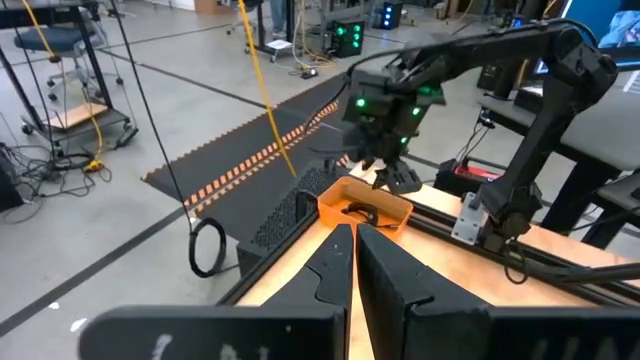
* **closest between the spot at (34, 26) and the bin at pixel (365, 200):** bin at pixel (365, 200)
